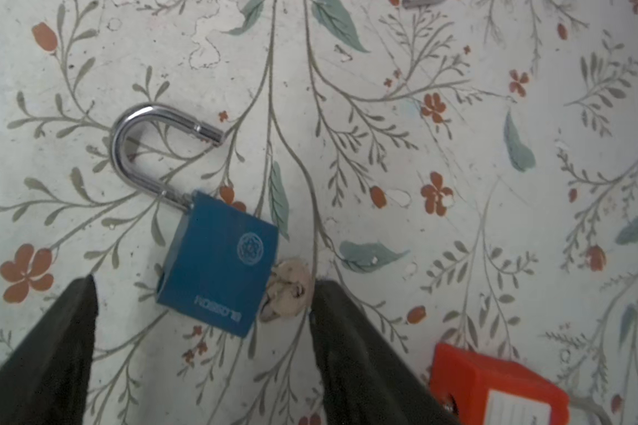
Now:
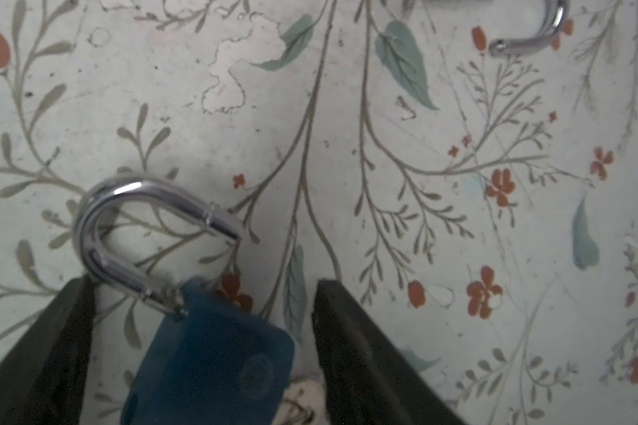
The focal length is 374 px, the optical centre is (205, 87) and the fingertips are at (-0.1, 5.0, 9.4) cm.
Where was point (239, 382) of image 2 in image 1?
[237, 252]
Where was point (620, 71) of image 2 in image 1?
[518, 10]
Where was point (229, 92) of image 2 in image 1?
[208, 53]
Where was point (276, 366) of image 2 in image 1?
[265, 241]
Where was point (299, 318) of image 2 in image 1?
[284, 219]
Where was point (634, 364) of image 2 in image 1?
[591, 253]
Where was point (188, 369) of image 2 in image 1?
[197, 244]
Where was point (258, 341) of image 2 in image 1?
[249, 222]
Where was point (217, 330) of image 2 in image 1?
[217, 215]
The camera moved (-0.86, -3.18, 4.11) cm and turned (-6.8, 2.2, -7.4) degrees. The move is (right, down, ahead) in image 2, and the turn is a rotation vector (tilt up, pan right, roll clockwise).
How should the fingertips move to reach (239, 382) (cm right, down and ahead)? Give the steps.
Match in image 1: (237, 252)
Lens distortion: small
Corrected for the turn = (237, 252) rotated by (6.8, -2.2, 7.4) degrees = (204, 203)
Parallax in y = 203 - 382 = -179 px
Pixels from centre = 203 - 87 = 116 px
Depth = (focal length · move down - pixels from centre · move ahead) / parallax = (374 · (-3.18) - 116 · 4.11) / (-179) = (-1189.32 - 476.76) / (-179) = -1666.08 / (-179) = 9.3 cm
Right of the camera ≈ 0.9 cm
Down from the camera ≈ 6.9 cm
Offset = (right, down, depth) - fingertips = (0.9, 6.9, 9.3) - (-0.1, 5.0, 9.4) = (1.0, 1.9, -0.1) cm
Is that point where the fingertips would close? maybe
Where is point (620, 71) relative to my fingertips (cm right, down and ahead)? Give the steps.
Match in image 1: (518, 10)
Lens distortion: small
Corrected for the turn = (518, 10) rotated by (6.8, -2.2, 7.4) degrees = (512, 6)
Parallax in x = 512 - 620 = -108 px
Pixels from centre = 512 - 205 = 307 px
Depth = (focal length · move right - pixels from centre · move ahead) / parallax = (374 · (-0.86) - 307 · 4.11) / (-108) = (-321.64 - 1261.77) / (-108) = -1583.41 / (-108) = 14.7 cm
Right of the camera = (x - centre x) · depth / focal length = (620 - 205) · 14.7 / 374 = 16.3 cm
Down from the camera = (y - centre y) · depth / focal length = (71 - 87) · 14.7 / 374 = -0.6 cm
Offset = (right, down, depth) - fingertips = (16.3, -0.6, 14.7) - (-0.1, 5.0, 9.4) = (16.4, -5.6, 5.3) cm
Is that point where the fingertips would close? no
